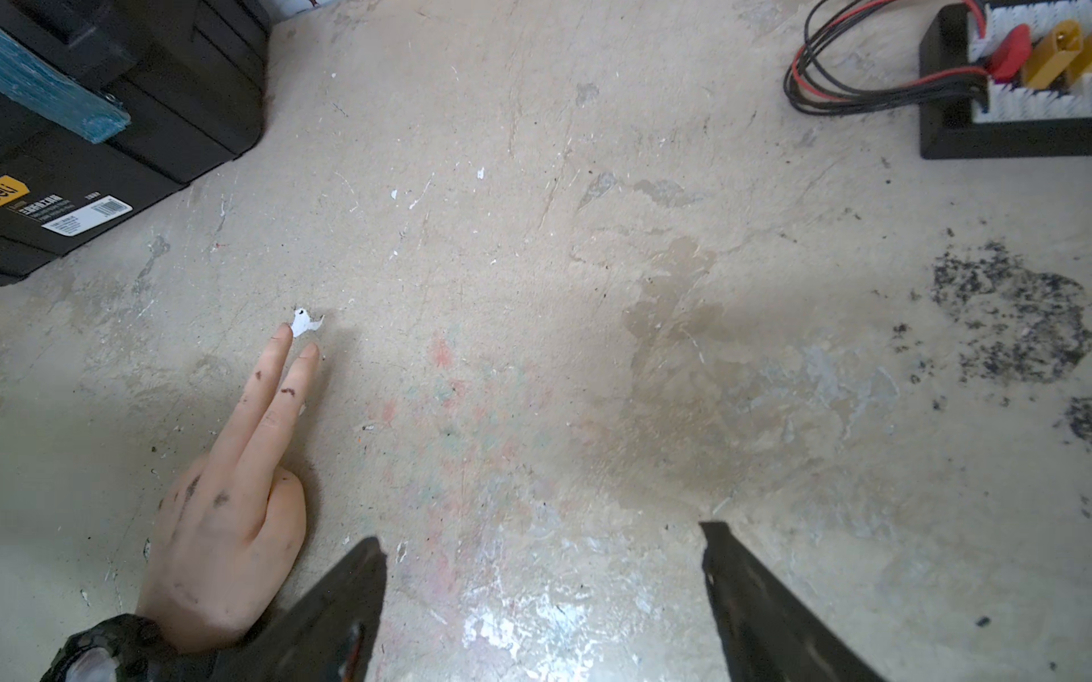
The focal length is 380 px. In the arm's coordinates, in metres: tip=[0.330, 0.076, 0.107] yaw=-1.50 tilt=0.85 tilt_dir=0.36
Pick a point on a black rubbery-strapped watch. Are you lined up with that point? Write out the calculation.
Black rubbery-strapped watch: pixel (119, 652)
Going straight down, the gripper lands at: (609, 524)
Gap right in the picture ≈ -0.216 m
Gap up in the picture ≈ -0.053 m
Picture right, in the arm's axes = (cos(yaw), sin(yaw)) = (cos(-1.50), sin(-1.50)) = (0.071, -0.997)
Picture up, in the arm's axes = (-sin(yaw), cos(yaw)) = (0.997, 0.071)
Move = gap right * picture right + gap up * picture up = -0.216 * (0.071, -0.997) + (-0.053) * (0.997, 0.071) = (-0.068, 0.212) m
Goal = tip + move = (0.330, 0.076) + (-0.068, 0.212) = (0.262, 0.288) m
Distance to move = sqrt((-0.068)^2 + 0.212^2) = 0.223 m
Lined up (within 0.02 m)? 0.223 >= 0.02, so no
